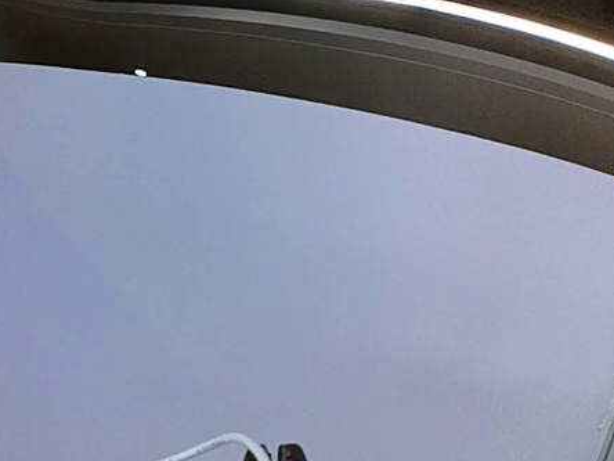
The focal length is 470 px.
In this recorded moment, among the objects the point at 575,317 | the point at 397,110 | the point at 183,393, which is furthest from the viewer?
the point at 397,110

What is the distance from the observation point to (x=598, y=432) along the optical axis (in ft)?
1.510

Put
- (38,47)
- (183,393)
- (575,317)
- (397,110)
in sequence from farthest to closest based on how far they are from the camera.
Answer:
(38,47) → (397,110) → (183,393) → (575,317)

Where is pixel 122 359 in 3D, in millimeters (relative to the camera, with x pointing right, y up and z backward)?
(-232, -166, -550)

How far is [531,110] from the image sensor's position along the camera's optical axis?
245.4 centimetres

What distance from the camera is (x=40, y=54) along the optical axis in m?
2.770

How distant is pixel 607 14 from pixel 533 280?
7.247 feet

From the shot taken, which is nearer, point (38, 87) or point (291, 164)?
point (291, 164)

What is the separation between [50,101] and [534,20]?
197.8 cm

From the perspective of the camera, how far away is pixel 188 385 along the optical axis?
535mm

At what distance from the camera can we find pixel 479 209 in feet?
1.655

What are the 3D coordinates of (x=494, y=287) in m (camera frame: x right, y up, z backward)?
(0.210, -0.064, -0.496)

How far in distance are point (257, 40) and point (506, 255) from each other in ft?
8.323

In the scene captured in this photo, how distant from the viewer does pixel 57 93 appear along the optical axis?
0.598 metres

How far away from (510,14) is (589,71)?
879 millimetres

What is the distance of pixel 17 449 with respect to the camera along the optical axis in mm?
563

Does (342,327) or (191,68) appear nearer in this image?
(342,327)

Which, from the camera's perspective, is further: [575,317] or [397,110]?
[397,110]

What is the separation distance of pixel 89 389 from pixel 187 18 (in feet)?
8.427

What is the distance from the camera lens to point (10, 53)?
2722 millimetres

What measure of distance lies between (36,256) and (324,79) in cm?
229.5

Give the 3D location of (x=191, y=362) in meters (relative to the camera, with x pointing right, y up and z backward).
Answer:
(-0.137, -0.159, -0.537)

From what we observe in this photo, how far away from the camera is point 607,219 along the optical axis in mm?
480
